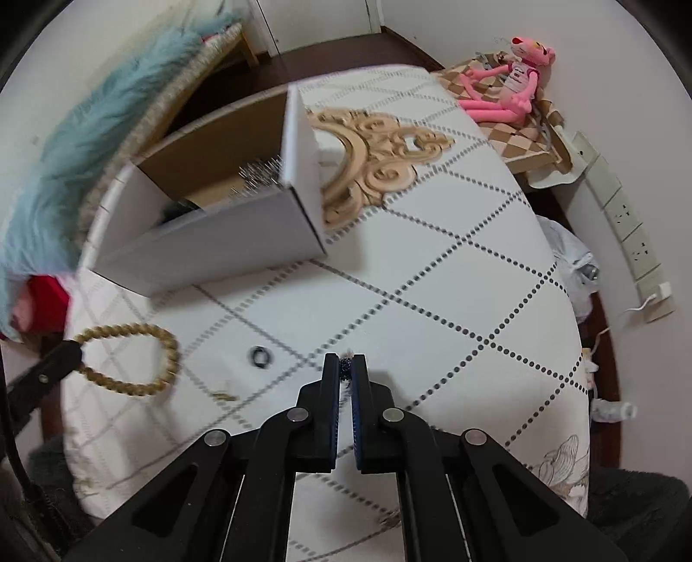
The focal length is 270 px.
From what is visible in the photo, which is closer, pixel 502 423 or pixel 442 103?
pixel 502 423

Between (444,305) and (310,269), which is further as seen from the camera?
(310,269)

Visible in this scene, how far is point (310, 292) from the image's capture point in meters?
0.167

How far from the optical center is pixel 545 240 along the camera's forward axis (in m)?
0.148

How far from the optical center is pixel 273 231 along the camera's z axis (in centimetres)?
14.1

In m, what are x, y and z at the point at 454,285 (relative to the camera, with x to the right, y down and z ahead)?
(0.067, -0.005, 0.151)

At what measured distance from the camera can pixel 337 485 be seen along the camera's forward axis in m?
0.123

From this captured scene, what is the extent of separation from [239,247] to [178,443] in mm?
150

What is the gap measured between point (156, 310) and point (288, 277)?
129 mm

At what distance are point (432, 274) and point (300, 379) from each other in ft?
0.330

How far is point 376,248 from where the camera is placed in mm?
169

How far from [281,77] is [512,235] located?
1.769m

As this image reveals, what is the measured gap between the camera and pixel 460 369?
0.134 meters

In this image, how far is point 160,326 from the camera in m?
0.184

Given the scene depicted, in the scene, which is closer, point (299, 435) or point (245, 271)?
point (299, 435)

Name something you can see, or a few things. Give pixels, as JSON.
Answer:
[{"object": "tiny dark trinket", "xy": [345, 364]}, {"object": "ring", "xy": [261, 357]}]

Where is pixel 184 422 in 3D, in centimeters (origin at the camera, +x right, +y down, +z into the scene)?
(-11.5, 9.3, 15.1)

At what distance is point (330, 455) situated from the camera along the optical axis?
6.1 centimetres
